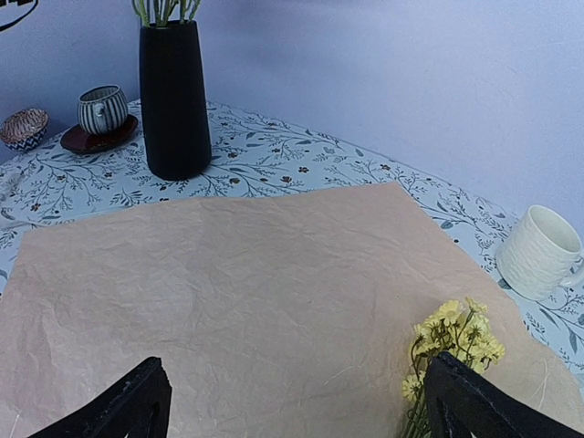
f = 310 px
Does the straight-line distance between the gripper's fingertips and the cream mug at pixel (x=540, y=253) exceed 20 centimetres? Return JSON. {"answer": true}
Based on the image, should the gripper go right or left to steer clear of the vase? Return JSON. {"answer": "right"}
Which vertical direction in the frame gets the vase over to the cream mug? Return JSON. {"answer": "down"}
